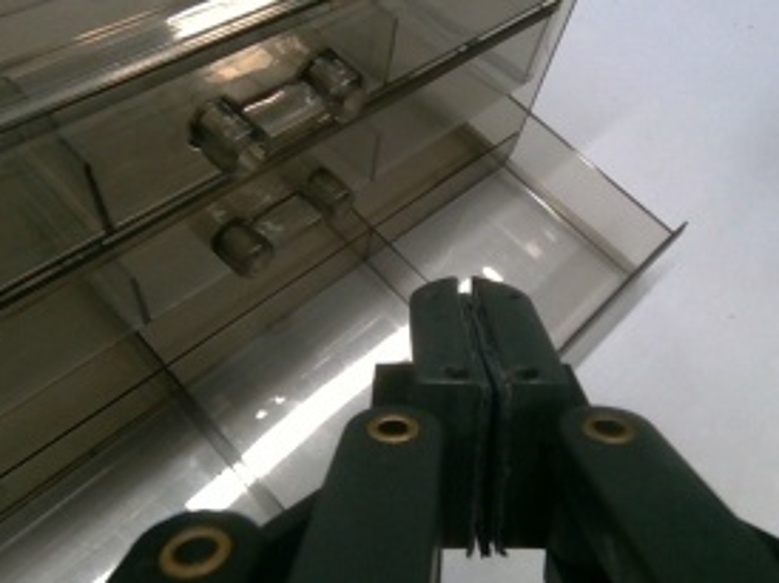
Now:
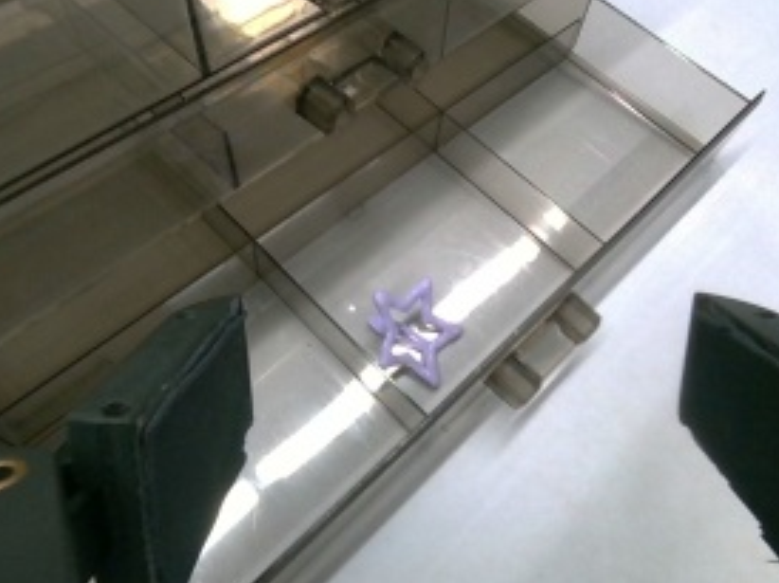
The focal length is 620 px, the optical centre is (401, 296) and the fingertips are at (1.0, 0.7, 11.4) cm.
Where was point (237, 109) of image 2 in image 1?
[146, 256]
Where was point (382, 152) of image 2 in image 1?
[310, 269]
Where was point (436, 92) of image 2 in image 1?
[368, 207]
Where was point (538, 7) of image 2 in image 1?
[482, 119]
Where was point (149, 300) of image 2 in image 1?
[54, 430]
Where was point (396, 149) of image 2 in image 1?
[326, 263]
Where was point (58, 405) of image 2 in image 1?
out of view
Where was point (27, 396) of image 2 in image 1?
out of view
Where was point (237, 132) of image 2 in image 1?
[144, 276]
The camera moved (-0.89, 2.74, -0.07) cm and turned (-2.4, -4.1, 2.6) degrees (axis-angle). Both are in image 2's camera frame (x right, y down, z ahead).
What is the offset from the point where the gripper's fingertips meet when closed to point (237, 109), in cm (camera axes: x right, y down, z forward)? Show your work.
In image 1: (146, 256)
Lens distortion: small
Corrected for the turn = (146, 256) rotated by (2.4, 4.1, -2.6) degrees = (194, 242)
Parallax in y = 242 - 109 = 133 px
Pixels from centre = 242 - 296 = -54 px
Depth = (focal length · move down - pixels from centre · move ahead) / parallax = (620 · 2.74 - (-54) · (-0.07)) / 133 = (1698.8 - 3.78) / 133 = 1695.02 / 133 = 12.7 cm
Right of the camera = (x - centre x) · depth / focal length = (237 - 401) · 12.7 / 620 = -3.4 cm
Down from the camera = (y - centre y) · depth / focal length = (109 - 296) · 12.7 / 620 = -3.8 cm
Offset = (right, down, depth) - fingertips = (-3.4, -3.8, 12.7) - (1.0, 0.7, 11.4) = (-4.4, -4.5, 1.3) cm
Between the fingers? no
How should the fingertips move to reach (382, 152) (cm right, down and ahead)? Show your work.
In image 1: (310, 269)
Lens distortion: small
Corrected for the turn = (310, 269) rotated by (2.4, 4.1, -2.6) degrees = (353, 246)
Parallax in y = 246 - 152 = 94 px
Pixels from centre = 246 - 296 = -50 px
Depth = (focal length · move down - pixels from centre · move ahead) / parallax = (620 · 2.74 - (-50) · (-0.07)) / 94 = (1698.8 - 3.5) / 94 = 1695.3 / 94 = 18.0 cm
Right of the camera = (x - centre x) · depth / focal length = (382 - 401) · 18.0 / 620 = -0.6 cm
Down from the camera = (y - centre y) · depth / focal length = (152 - 296) · 18.0 / 620 = -4.2 cm
Offset = (right, down, depth) - fingertips = (-0.6, -4.2, 18.0) - (1.0, 0.7, 11.4) = (-1.6, -4.9, 6.6) cm
Between the fingers? no
